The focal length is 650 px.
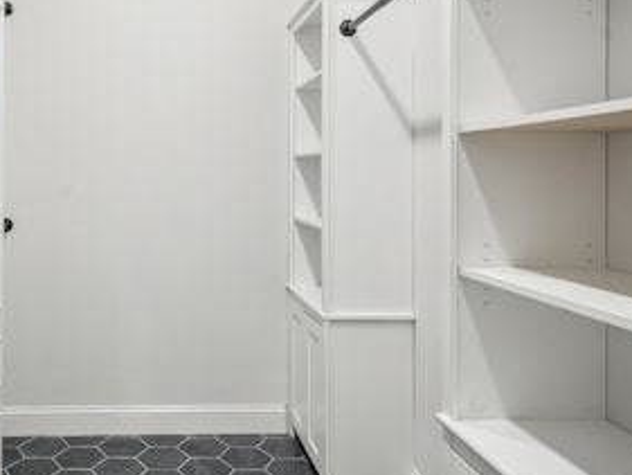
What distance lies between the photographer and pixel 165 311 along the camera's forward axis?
3.11 metres

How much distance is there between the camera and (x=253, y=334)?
10.5 feet

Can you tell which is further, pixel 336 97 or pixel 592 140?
pixel 336 97

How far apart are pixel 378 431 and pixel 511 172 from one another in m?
1.43

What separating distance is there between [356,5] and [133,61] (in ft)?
3.59

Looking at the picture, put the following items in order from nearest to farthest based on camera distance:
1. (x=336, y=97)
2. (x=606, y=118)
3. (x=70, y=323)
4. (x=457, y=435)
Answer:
(x=606, y=118) → (x=457, y=435) → (x=336, y=97) → (x=70, y=323)

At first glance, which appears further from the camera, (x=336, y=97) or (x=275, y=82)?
(x=275, y=82)

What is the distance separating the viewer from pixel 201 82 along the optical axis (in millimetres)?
3034

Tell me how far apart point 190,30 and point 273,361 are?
1.64m

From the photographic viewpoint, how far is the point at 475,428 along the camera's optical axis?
1.48m

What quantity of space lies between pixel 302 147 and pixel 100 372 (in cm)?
143

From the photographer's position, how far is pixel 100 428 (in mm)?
3044

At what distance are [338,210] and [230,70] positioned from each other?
1.00m

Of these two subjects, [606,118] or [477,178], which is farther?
[477,178]

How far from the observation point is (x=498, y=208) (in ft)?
4.91

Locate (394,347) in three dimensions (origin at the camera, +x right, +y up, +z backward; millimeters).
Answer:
(261, -399, -2614)

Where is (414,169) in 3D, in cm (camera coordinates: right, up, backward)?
(34, 26, -258)

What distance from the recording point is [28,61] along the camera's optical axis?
2.82 meters

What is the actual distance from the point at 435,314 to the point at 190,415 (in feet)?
4.40

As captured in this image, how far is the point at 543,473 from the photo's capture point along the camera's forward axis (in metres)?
1.31

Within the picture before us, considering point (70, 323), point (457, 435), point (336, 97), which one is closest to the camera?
point (457, 435)

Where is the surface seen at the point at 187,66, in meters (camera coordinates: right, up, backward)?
(-0.61, 0.82, -3.01)

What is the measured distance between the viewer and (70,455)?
280cm
